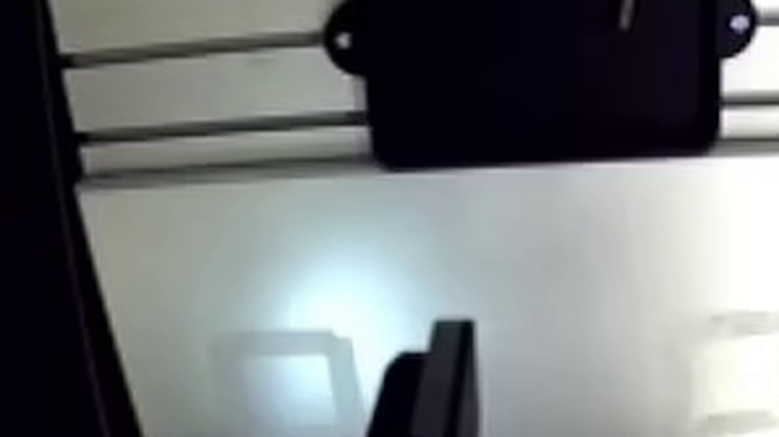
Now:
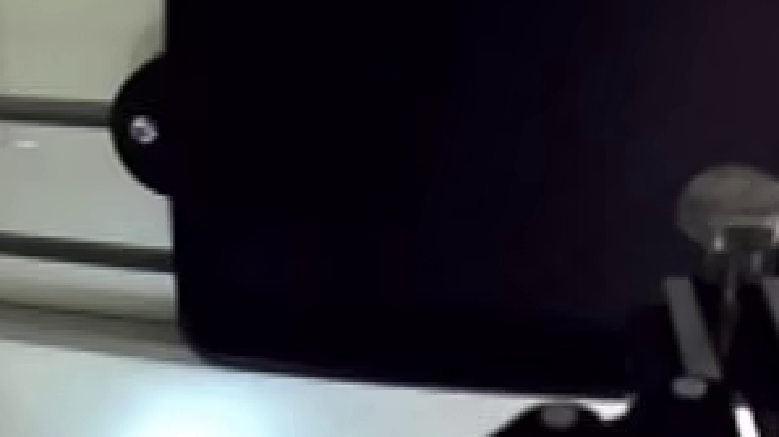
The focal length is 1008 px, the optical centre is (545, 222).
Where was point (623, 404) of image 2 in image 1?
[628, 163]
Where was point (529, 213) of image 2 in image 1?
[559, 56]
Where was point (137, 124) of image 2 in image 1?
[340, 38]
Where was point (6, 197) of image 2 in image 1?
[255, 96]
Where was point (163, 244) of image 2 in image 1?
[360, 107]
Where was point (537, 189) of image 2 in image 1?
[562, 43]
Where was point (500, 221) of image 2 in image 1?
[545, 63]
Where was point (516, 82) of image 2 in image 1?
out of view
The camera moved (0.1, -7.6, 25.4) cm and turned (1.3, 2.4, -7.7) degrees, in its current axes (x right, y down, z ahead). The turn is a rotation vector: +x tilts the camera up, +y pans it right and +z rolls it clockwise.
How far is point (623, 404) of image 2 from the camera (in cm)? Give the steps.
Same point in image 1: (628, 163)
Lens distortion: small
Corrected for the turn = (628, 163) rotated by (-1.3, -2.4, 7.7) degrees = (591, 195)
Parallax in y = 195 - 404 = -209 px
Pixels from centre = 195 - 222 = -27 px
Depth = (focal length * move down - pixels from centre * move ahead) / parallax = (1008 * (-7.6) - (-27) * 25.4) / (-209) = (-7660.8 - (-685.8)) / (-209) = -6975 / (-209) = 33.4 cm
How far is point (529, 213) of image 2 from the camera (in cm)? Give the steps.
Same point in image 1: (559, 56)
Lens distortion: small
Corrected for the turn = (559, 56) rotated by (-1.3, -2.4, 7.7) degrees = (537, 80)
Parallax in y = 80 - 213 = -133 px
Pixels from centre = 80 - 222 = -142 px
Depth = (focal length * move down - pixels from centre * move ahead) / parallax = (1008 * (-7.6) - (-142) * 25.4) / (-133) = (-7660.8 - (-3606.8)) / (-133) = -4054 / (-133) = 30.5 cm
